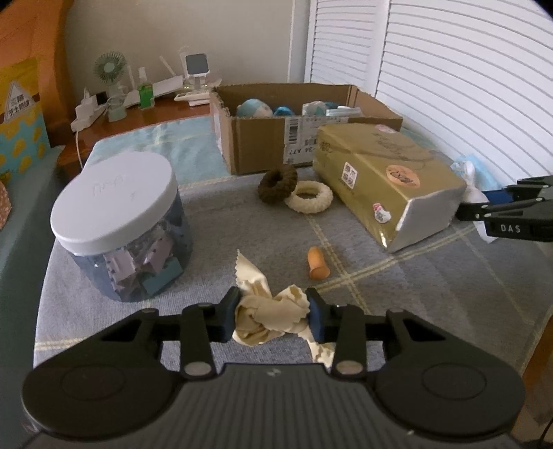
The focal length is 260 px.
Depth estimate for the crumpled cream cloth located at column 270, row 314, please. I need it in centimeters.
About 12.4cm from the camera.

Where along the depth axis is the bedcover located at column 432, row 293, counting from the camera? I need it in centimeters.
17.4cm or so.

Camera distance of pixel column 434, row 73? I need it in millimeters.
Somewhere near 333mm.

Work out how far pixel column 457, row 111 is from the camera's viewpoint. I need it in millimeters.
320mm.

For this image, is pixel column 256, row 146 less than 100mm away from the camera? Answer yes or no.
No

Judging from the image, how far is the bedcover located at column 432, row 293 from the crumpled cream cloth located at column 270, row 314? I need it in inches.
5.4in

